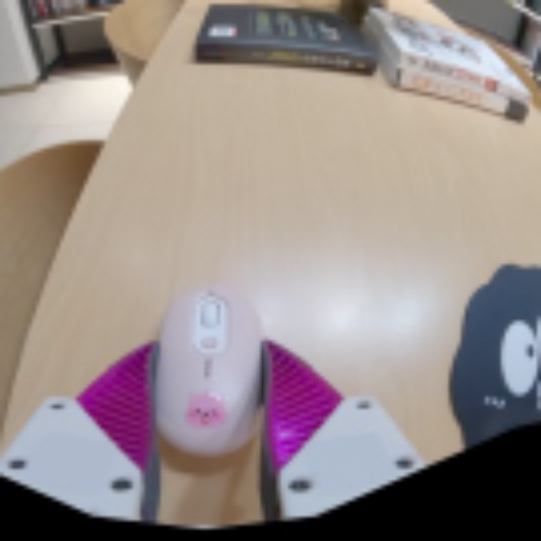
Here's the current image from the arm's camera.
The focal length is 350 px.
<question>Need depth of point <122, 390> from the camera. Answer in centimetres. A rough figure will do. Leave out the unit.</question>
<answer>11</answer>
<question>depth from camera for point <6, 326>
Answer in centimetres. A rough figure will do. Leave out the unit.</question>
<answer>32</answer>
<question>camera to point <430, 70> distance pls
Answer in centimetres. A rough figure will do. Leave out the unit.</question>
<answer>38</answer>
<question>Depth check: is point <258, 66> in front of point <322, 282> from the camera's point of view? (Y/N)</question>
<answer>N</answer>
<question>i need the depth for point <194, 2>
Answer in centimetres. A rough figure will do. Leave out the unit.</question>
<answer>53</answer>
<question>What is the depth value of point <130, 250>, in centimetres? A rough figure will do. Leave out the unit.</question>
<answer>25</answer>
